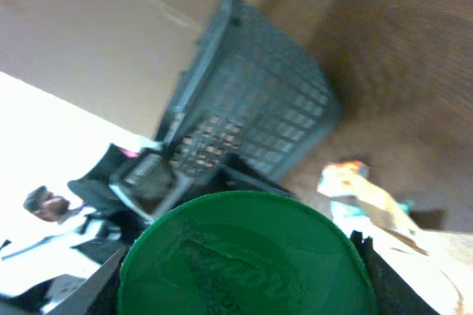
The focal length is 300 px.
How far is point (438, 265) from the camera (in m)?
0.24
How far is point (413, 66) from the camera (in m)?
0.46
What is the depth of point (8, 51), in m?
0.84
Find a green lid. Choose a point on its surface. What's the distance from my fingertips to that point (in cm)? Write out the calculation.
Where the fingertips would meet: at (239, 267), depth ≈ 9.5 cm
Green lid: at (243, 259), depth ≈ 7.7 cm
Ahead = object depth - fingertip depth = 7.7 - 9.5 = -1.8 cm
Right of the fingertips ≈ 0.1 cm
Down from the fingertips ≈ -0.9 cm
Straight-line distance = √(ahead² + right² + down²) = √((-1.8)² + 0.1² + (-0.9)²) = 2.0 cm
